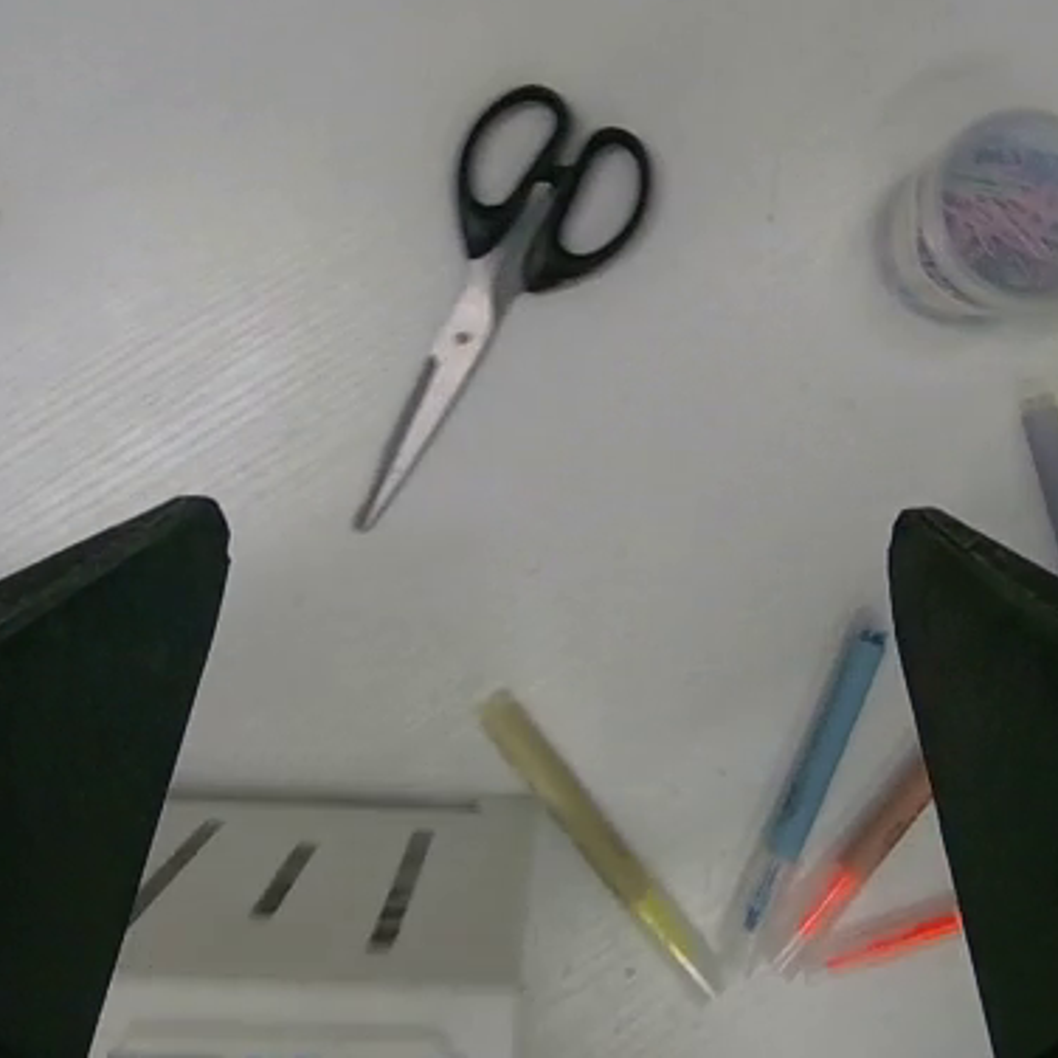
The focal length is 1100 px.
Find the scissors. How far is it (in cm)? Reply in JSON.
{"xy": [519, 249], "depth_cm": 36.4}
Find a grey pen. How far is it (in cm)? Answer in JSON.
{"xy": [1042, 426], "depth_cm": 36.6}
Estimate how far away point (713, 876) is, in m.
0.358
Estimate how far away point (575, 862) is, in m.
0.357
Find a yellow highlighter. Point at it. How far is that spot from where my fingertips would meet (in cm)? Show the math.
Where the fingertips would meet: at (550, 525), depth ≈ 14.9 cm
Yellow highlighter: at (505, 718), depth ≈ 35.7 cm
Ahead = object depth - fingertip depth = 35.7 - 14.9 = 20.8 cm
Right of the fingertips ≈ -2.2 cm
Down from the fingertips ≈ 8.6 cm
Distance = sqrt(ahead^2 + right^2 + down^2) = sqrt(20.8^2 + (-2.2)^2 + 8.6^2) = 22.6 cm
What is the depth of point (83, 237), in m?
0.364
